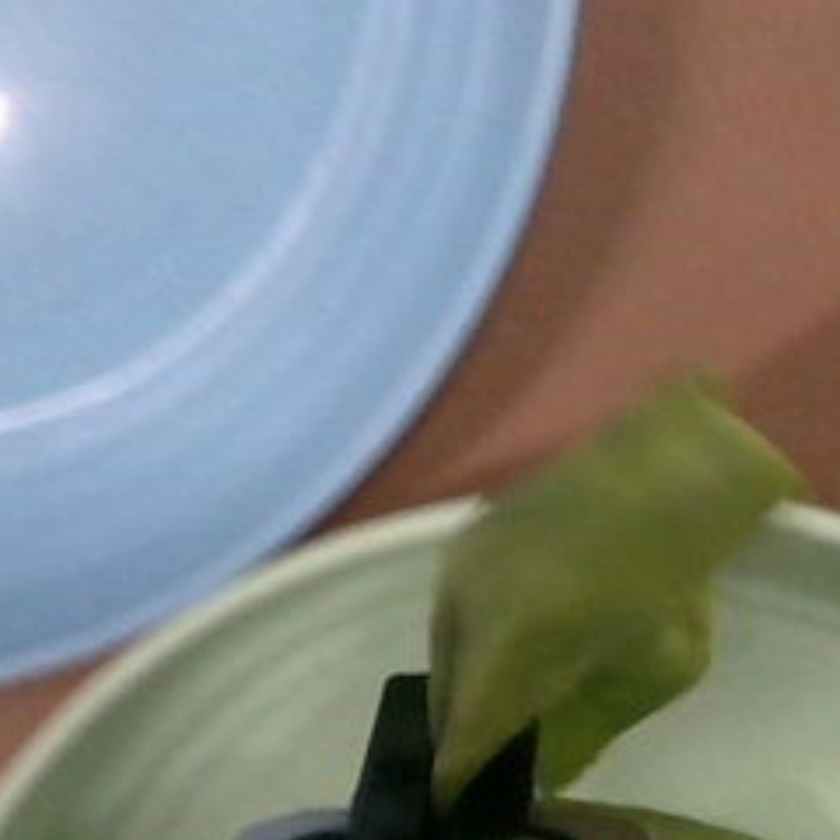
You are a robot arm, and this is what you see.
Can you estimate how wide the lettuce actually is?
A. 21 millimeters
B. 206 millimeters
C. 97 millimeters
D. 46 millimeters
D. 46 millimeters
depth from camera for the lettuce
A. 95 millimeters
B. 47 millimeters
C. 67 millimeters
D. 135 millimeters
D. 135 millimeters
